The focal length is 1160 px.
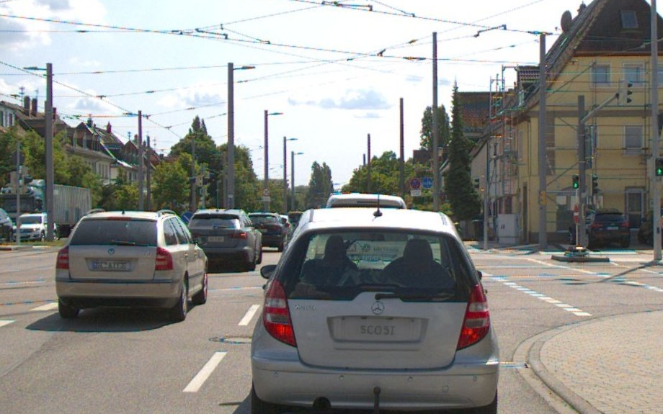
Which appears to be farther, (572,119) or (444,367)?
(572,119)

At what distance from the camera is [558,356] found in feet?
42.6

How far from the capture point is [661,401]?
9.54 metres

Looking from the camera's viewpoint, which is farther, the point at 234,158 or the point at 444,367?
the point at 234,158

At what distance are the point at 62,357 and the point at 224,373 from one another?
2.01 meters

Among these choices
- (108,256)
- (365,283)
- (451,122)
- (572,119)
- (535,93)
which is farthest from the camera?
(451,122)

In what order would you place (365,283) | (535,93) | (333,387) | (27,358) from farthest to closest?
(535,93) → (27,358) → (365,283) → (333,387)

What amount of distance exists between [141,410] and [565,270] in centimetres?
2208

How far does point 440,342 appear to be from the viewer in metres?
7.57

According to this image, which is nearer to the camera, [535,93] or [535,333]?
[535,333]

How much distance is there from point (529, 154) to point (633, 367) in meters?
45.7

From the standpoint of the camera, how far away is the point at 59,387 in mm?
10312

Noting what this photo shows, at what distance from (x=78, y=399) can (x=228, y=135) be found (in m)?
50.3

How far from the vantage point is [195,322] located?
1613cm

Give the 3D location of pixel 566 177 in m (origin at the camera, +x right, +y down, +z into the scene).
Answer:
(11.53, -1.39, 56.65)

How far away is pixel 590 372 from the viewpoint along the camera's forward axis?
1159 cm

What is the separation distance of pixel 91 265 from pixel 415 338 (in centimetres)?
839

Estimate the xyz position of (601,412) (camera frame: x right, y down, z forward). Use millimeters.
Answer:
(2160, 1565, 9229)

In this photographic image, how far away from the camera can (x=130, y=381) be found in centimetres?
1058

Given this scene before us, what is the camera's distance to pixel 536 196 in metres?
56.8

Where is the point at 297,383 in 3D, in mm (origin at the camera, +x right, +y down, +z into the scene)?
(-218, 1081, 7511)

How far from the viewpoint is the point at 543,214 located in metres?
51.5

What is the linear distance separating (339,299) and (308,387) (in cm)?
58
